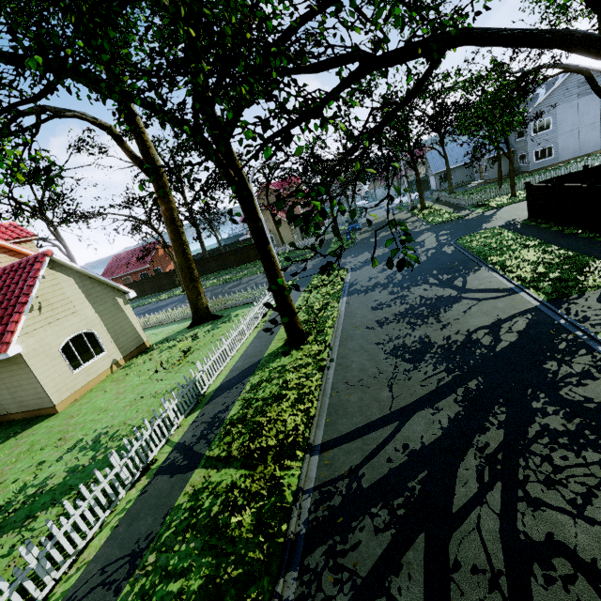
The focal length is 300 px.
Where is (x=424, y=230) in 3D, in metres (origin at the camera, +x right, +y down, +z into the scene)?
(10.76, -6.05, 25.98)

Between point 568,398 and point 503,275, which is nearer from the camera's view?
point 568,398

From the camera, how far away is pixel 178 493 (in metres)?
6.82

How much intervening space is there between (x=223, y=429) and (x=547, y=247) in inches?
611

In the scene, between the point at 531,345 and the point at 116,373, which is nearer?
the point at 531,345

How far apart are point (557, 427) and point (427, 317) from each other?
5809 mm

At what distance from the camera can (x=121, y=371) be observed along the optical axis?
15.5 metres

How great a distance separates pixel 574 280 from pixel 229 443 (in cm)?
1216

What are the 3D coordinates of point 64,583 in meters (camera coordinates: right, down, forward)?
(-4.43, 5.31, 5.64)

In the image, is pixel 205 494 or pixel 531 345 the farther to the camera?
pixel 531 345

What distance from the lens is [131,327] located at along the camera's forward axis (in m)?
17.5

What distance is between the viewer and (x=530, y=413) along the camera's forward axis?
6.08m

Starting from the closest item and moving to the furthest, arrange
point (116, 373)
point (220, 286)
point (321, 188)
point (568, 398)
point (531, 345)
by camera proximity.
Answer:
point (321, 188)
point (568, 398)
point (531, 345)
point (116, 373)
point (220, 286)

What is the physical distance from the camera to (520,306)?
994cm

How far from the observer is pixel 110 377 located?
15062 millimetres

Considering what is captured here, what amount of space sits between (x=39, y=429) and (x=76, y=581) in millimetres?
8957

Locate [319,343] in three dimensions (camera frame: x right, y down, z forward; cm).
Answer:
(76, 170, 1192)

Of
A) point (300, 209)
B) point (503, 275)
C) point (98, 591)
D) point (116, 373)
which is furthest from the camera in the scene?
point (300, 209)

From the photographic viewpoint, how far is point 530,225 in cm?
1773

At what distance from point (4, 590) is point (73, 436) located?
21.2 ft

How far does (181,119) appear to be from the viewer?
7.52 m

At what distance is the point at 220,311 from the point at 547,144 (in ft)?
136

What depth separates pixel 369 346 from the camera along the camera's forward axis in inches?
414
